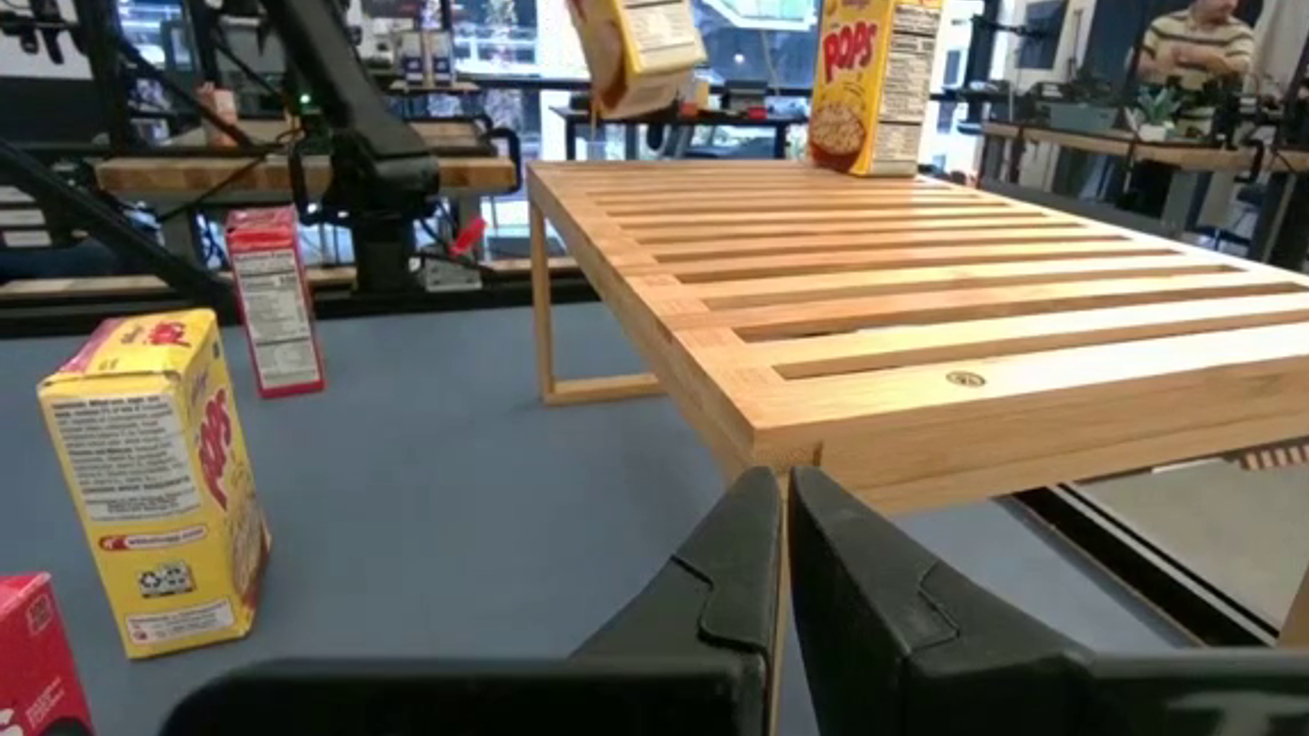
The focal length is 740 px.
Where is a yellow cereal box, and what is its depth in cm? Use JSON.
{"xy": [140, 410], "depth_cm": 26.1}
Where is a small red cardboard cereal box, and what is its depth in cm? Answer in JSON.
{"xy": [277, 307], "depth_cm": 51.7}
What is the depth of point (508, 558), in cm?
36.9
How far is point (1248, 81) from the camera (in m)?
2.51
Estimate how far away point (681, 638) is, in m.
0.06
